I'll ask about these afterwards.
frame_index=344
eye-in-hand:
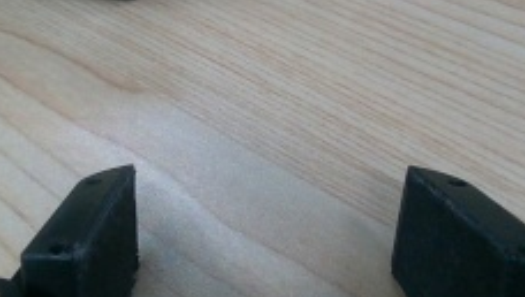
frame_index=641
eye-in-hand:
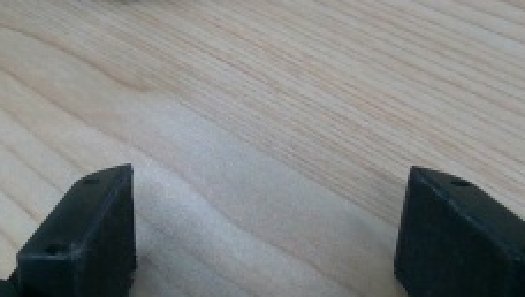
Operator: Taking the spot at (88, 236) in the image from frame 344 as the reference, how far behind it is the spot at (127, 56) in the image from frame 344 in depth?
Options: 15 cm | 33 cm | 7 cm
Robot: 7 cm
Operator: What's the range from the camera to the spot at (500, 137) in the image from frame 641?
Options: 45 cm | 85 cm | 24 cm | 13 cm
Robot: 13 cm
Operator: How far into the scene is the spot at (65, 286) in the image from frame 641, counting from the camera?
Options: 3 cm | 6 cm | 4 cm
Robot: 6 cm
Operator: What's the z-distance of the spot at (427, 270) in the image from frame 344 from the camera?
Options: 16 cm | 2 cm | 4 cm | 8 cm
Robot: 8 cm
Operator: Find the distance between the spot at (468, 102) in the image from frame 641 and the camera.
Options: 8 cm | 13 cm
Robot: 13 cm
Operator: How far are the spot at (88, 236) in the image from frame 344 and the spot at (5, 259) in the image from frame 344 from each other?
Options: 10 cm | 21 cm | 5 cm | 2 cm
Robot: 5 cm
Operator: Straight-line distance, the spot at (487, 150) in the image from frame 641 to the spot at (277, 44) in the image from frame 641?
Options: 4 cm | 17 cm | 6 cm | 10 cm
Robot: 6 cm
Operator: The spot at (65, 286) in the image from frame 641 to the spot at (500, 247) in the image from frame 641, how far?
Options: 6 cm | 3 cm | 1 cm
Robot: 6 cm
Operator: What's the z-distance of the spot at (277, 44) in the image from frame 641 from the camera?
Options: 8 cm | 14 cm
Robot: 14 cm
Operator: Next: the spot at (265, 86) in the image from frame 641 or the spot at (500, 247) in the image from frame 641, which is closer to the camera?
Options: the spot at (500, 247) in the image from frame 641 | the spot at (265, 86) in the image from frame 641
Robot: the spot at (500, 247) in the image from frame 641
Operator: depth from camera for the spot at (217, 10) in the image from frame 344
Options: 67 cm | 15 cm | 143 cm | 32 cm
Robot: 15 cm
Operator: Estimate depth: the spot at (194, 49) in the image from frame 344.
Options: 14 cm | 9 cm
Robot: 14 cm
